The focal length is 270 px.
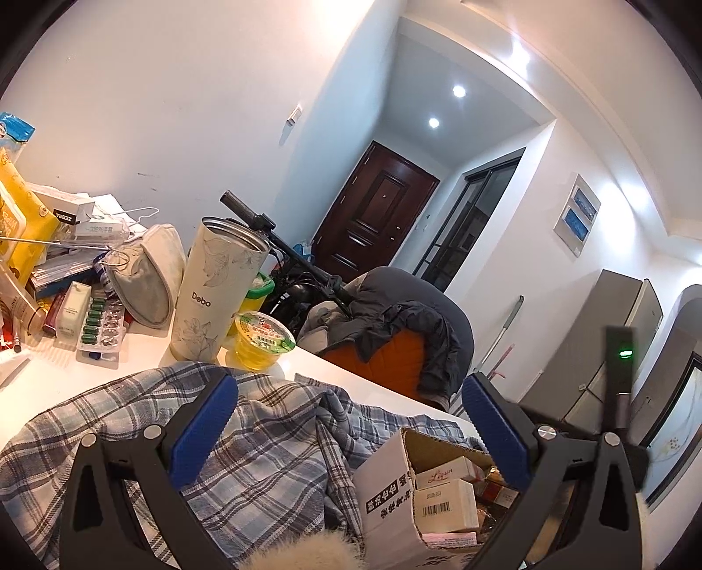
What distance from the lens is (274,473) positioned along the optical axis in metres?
0.193

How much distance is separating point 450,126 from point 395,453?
3213 mm

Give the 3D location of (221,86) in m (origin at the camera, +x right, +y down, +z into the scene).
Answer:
(-0.355, -0.580, 0.509)

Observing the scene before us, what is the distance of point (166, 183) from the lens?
57.5 centimetres

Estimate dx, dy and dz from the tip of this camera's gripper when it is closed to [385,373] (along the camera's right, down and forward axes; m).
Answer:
(0.099, 0.184, 0.609)

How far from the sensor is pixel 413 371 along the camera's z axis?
2.437ft

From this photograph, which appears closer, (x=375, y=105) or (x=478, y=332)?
(x=478, y=332)

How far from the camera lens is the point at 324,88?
1077mm

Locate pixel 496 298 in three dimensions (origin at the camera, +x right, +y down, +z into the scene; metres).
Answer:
(0.882, 0.015, 1.459)

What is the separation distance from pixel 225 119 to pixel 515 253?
5.221 ft

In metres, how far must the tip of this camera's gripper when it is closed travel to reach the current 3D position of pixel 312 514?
0.128

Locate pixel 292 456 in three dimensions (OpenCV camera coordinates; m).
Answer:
(-0.057, 0.158, 0.228)

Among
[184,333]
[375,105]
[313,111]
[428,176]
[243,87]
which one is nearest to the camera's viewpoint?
[184,333]

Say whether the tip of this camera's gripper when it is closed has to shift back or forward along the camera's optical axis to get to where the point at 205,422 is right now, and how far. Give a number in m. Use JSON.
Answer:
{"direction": "back", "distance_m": 0.053}

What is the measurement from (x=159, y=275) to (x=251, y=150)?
880 millimetres

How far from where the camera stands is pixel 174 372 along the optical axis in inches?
9.21

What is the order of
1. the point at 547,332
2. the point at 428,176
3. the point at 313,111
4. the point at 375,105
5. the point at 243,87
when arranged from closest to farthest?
the point at 243,87 < the point at 313,111 < the point at 547,332 < the point at 375,105 < the point at 428,176

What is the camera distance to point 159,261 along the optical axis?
26.0 cm

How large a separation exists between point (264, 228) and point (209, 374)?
0.431 m

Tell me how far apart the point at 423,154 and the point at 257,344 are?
164.36 inches

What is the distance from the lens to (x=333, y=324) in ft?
2.438

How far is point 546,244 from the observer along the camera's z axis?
1.353 m

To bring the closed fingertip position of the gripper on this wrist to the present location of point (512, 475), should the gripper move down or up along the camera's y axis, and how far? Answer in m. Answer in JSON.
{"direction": "down", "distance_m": 0.022}

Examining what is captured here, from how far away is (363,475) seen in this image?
23.9 centimetres

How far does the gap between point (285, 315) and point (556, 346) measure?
1842 mm

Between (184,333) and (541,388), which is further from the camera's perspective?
(541,388)

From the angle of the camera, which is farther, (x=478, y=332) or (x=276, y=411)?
(x=478, y=332)
